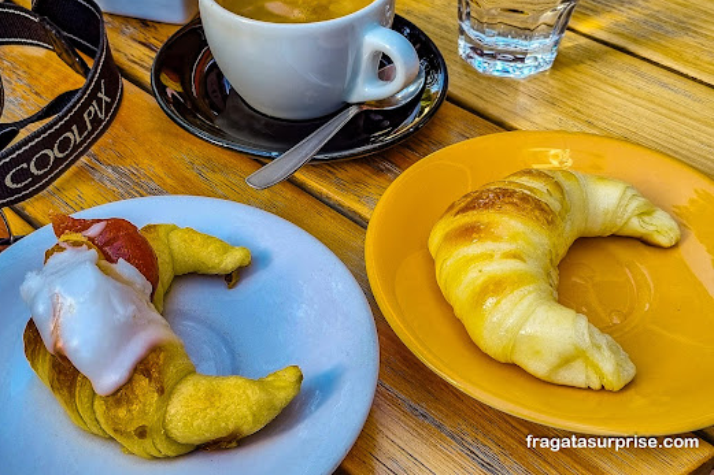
1. Guess how far the metal teaspoon at (326, 134) is from the lens.
60.6 centimeters
2. Q: distance between the metal teaspoon at (326, 134) and the spot at (659, 184)?
15.1 centimeters
3. which one closer to camera, the glazed croissant at (166, 368) or the black saucer at (266, 133)?
the glazed croissant
4. What's the camera depth reading for the white ceramic mug at (311, 45)?
59.6 centimeters
5. Tell me the distance from the viewpoint to the spot at (659, 184).
56.6 centimeters
